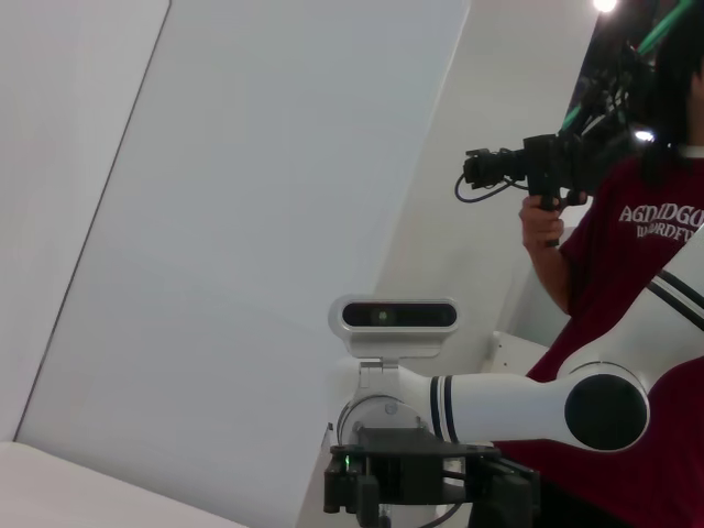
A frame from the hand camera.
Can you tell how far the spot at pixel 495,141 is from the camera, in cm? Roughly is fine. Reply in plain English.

Maybe 206 centimeters.

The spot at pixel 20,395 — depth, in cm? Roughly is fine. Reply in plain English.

Close to 87 centimeters.

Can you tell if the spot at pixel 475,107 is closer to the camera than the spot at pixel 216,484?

no

